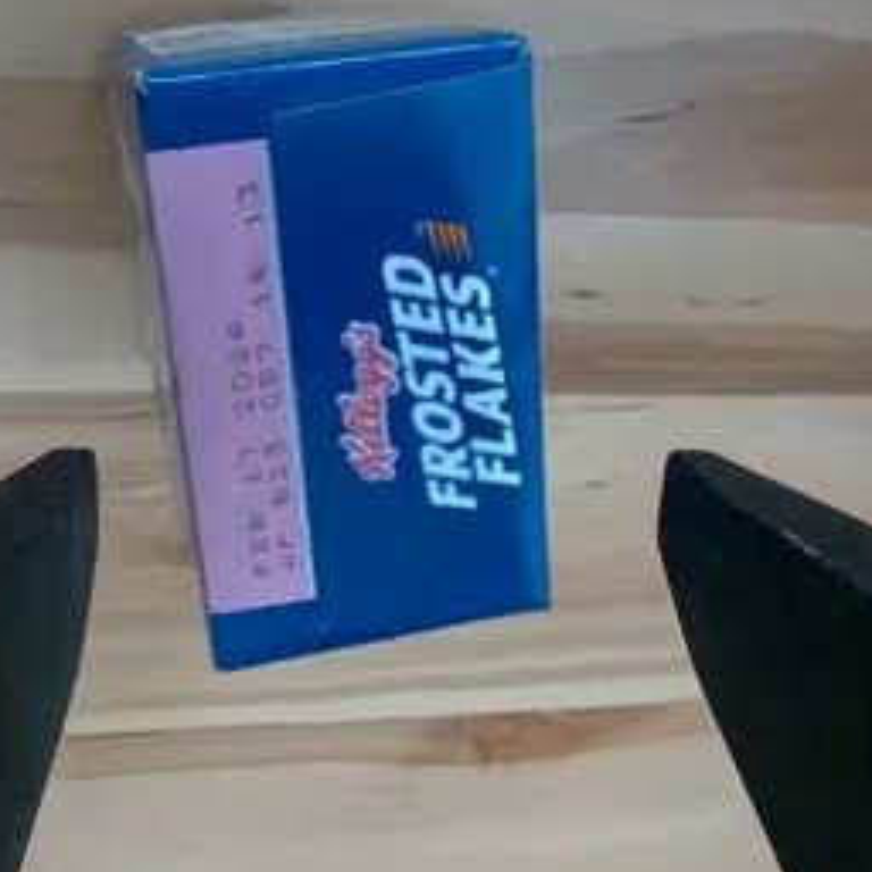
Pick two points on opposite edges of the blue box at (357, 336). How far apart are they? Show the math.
Actual size ≈ 4.4 cm
Edges: (155, 348), (540, 327)
Apparent size = √((540 − 155)² + (348 − 327)²) = 386 px
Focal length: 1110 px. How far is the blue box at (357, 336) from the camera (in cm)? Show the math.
Depth = focal length × actual size / apparent size = 1110 × 4.4 / 386 = 12.7 cm
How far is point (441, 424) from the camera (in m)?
0.129
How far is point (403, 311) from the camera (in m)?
0.124
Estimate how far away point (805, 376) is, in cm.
28.3
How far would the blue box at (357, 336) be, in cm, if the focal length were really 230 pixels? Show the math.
Depth = focal length × actual size / apparent size = 230 × 4.4 / 386 = 2.6 cm
